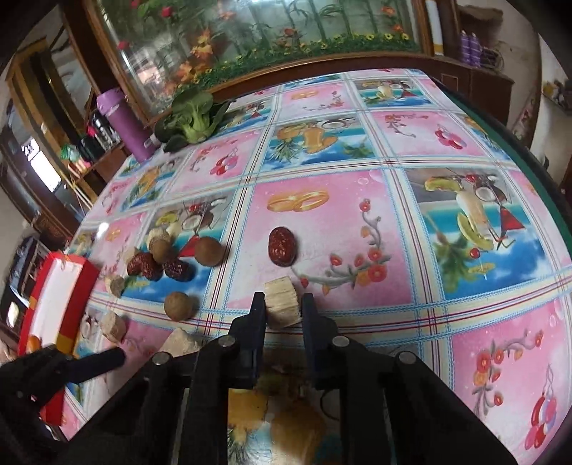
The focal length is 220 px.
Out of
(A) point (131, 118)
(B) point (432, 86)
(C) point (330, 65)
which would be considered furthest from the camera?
(C) point (330, 65)

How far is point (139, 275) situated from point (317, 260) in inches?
7.08

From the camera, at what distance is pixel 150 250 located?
0.183m

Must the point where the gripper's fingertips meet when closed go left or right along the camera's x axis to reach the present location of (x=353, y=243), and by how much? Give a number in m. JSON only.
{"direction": "right", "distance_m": 0.047}

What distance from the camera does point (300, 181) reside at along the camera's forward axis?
0.656 ft

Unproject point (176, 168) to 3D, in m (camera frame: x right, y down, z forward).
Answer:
(-0.179, -0.122, 0.320)

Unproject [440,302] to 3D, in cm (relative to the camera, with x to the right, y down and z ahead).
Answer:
(9.3, 3.6, 10.3)

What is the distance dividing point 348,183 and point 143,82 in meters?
1.551

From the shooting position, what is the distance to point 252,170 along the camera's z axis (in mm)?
234

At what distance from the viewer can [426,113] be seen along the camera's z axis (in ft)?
0.755

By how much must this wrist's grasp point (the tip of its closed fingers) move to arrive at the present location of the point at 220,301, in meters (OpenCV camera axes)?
(-0.046, 0.006, 0.019)

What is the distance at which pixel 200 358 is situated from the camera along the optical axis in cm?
6.5

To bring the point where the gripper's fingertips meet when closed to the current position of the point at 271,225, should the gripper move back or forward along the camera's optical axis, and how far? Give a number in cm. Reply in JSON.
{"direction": "forward", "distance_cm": 4.7}

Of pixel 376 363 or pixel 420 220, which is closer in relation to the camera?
pixel 376 363

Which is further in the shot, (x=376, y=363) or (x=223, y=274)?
(x=223, y=274)

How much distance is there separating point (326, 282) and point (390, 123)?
0.751 ft

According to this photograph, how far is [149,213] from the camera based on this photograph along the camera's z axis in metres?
0.257

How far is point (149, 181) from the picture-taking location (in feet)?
1.087

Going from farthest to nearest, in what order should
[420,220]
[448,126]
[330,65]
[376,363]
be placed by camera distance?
[330,65]
[448,126]
[420,220]
[376,363]

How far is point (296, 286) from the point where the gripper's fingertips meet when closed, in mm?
15

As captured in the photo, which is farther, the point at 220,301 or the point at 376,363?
the point at 220,301

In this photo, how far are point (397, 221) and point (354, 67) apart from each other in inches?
44.02

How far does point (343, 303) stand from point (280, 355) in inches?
1.87

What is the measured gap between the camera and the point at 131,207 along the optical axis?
294 mm

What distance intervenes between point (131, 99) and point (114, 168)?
52.4cm

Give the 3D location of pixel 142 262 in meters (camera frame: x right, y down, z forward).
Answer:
(-0.130, 0.019, 0.173)

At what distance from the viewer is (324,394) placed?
9.4cm
